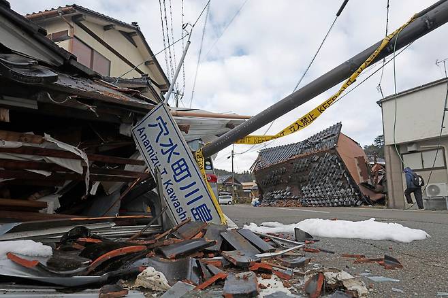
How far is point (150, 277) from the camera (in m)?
1.954
